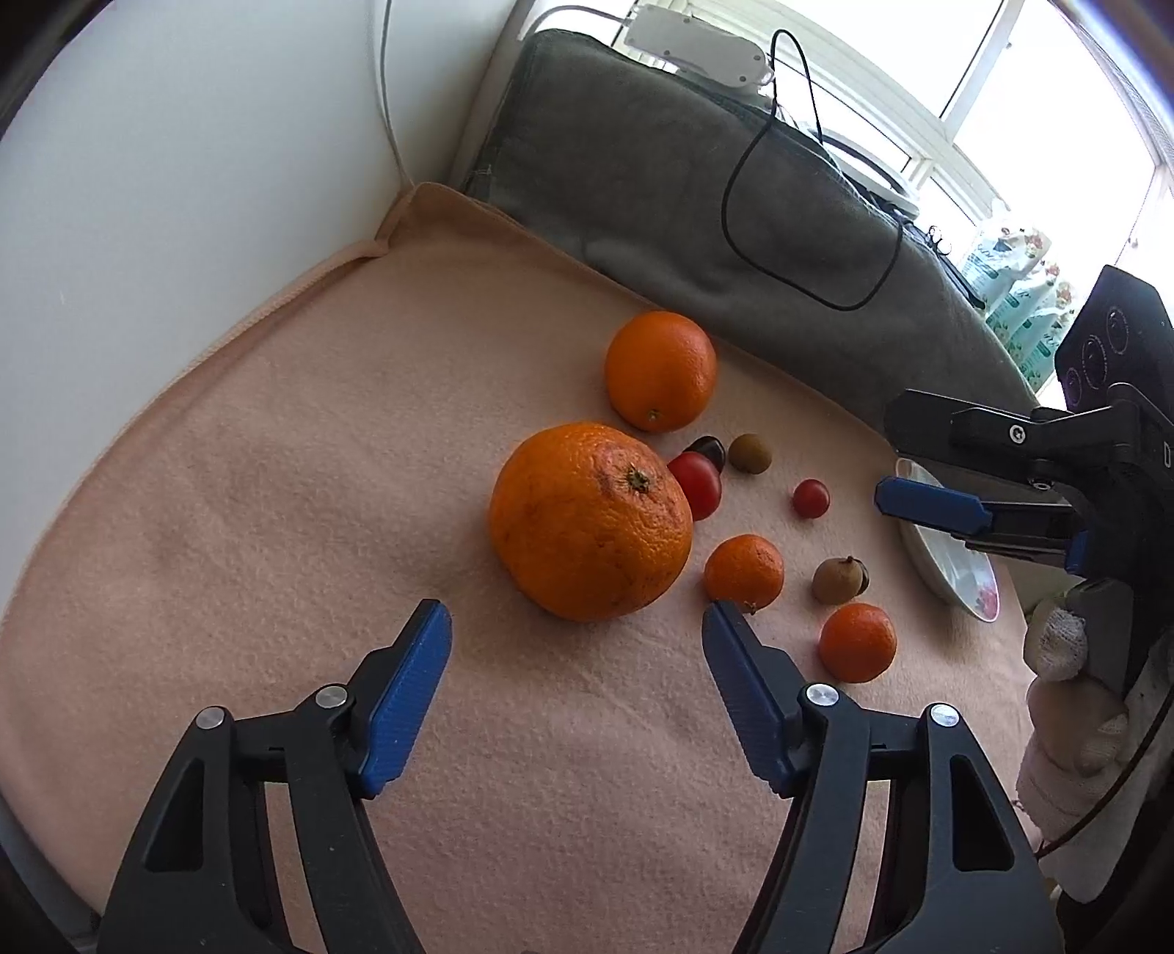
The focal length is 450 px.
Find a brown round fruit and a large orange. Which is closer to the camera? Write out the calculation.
Brown round fruit: pixel (837, 581), depth ≈ 21.4 cm
Large orange: pixel (588, 514), depth ≈ 13.4 cm
Depths: 13.4 < 21.4
Closer: large orange
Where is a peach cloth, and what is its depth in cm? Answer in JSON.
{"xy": [258, 534], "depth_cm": 12.8}
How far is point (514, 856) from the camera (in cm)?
9.8
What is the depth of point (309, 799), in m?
0.046
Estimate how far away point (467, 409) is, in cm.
20.8
